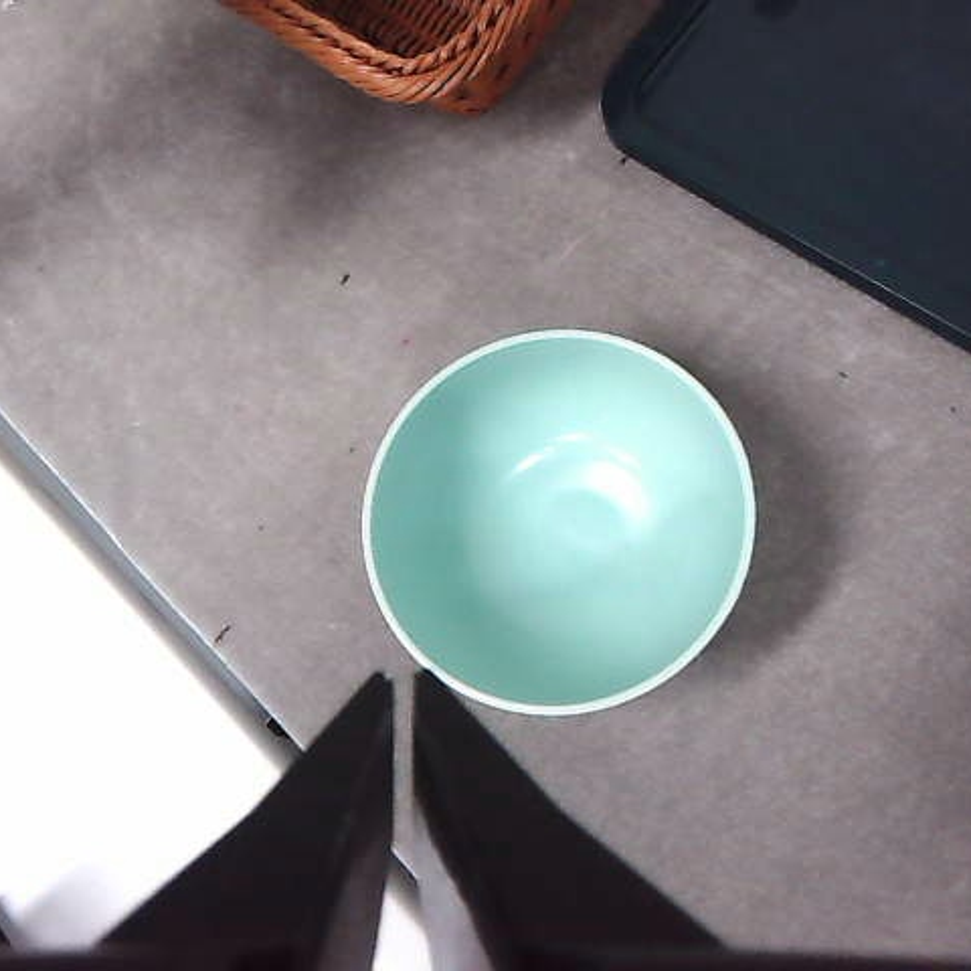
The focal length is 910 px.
is the teal bowl thinner than 6 centimeters across
No.
